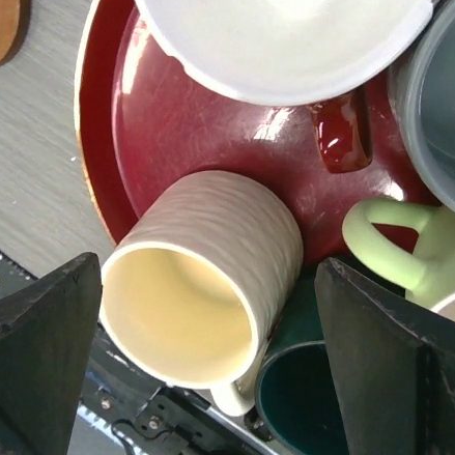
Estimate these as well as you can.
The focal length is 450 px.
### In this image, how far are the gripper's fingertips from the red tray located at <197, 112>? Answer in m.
0.141 metres

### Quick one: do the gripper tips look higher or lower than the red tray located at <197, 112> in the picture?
lower

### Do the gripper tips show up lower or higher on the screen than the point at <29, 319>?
higher

